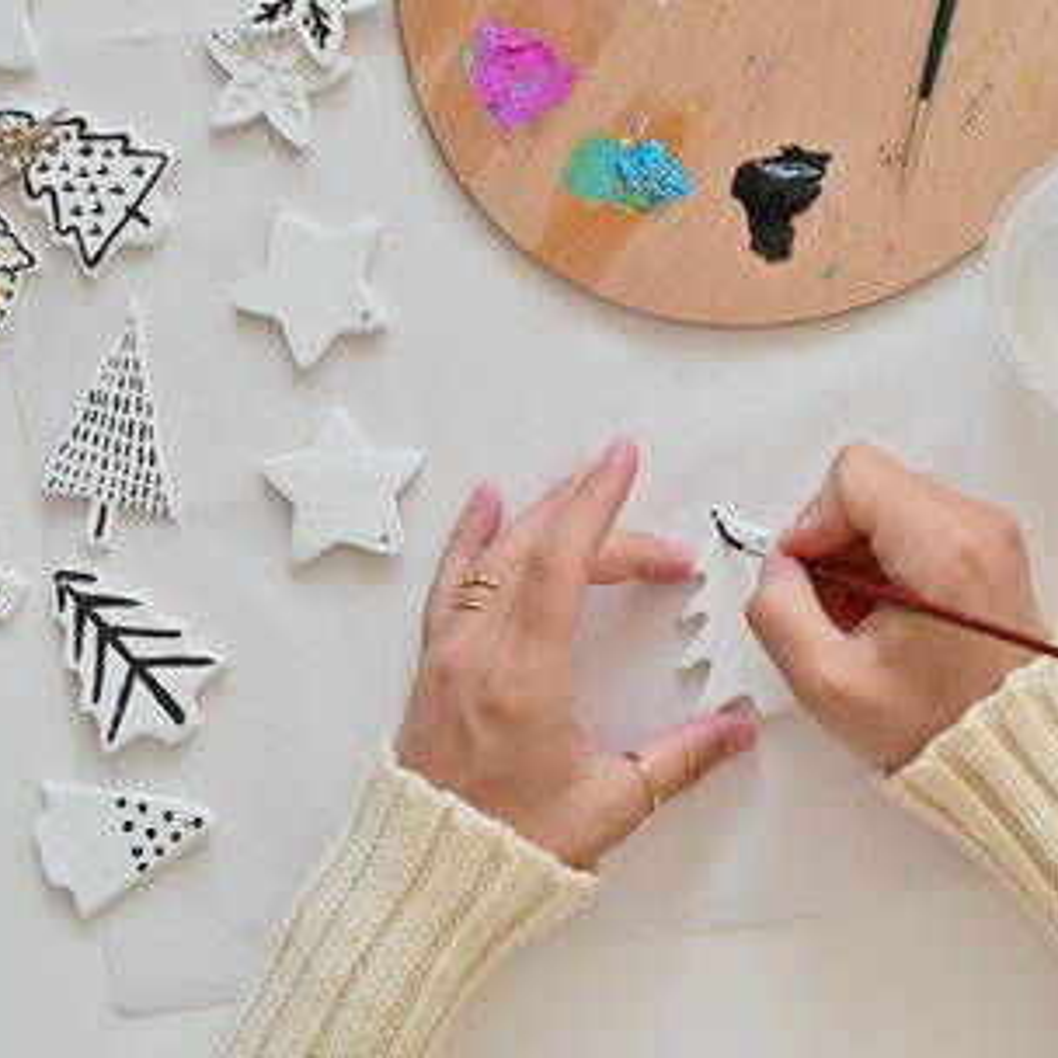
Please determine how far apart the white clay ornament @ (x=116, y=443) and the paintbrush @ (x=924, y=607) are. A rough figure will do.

0.33 meters

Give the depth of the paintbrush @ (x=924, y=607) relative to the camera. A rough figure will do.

1.01 meters

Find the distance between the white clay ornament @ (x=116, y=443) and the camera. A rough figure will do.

1.08 meters

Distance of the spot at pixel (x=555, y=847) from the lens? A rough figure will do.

1.04 meters

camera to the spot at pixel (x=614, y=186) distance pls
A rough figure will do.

1.06 meters

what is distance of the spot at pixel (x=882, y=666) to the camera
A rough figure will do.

1.03 meters

